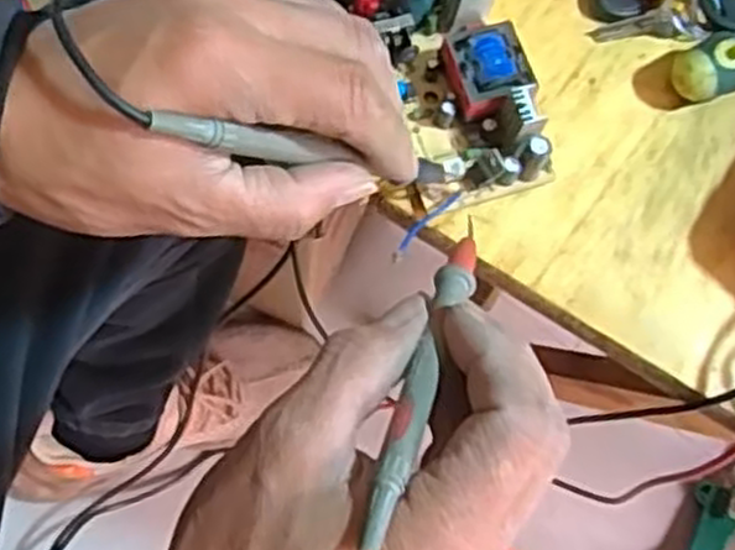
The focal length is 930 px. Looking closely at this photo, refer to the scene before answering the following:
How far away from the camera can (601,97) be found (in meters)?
0.39

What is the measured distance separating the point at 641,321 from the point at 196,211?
0.594 ft

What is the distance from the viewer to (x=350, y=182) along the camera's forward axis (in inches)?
12.05

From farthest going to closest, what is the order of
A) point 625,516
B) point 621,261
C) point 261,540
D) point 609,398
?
point 625,516, point 609,398, point 621,261, point 261,540

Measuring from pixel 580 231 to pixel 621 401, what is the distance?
0.33 m

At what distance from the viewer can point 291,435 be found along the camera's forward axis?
0.891 feet

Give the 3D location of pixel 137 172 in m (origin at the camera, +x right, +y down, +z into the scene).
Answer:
(-0.067, -0.030, 0.272)

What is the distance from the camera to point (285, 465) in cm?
26.9

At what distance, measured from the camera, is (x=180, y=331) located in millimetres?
639

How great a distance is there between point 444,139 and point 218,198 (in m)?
0.12

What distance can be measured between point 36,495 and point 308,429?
0.63 metres

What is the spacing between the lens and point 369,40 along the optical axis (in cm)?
29.5

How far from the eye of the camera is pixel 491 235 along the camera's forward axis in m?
0.37

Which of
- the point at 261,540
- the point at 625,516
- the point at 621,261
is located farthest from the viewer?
the point at 625,516

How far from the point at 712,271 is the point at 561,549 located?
0.58 m

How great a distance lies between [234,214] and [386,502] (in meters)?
0.10

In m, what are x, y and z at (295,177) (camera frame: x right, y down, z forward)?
(-0.023, -0.031, 0.298)

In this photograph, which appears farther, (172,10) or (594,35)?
(594,35)

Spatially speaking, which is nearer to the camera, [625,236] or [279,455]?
[279,455]

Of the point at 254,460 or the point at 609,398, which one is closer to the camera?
the point at 254,460

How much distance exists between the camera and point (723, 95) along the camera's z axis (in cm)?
39.5

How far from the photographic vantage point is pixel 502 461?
26.1 cm

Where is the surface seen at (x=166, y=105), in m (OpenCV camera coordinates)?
(-0.057, -0.048, 0.262)
